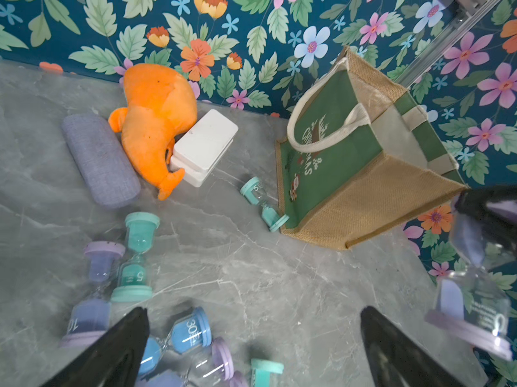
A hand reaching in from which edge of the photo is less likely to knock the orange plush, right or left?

Right

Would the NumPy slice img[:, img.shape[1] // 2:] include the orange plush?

No

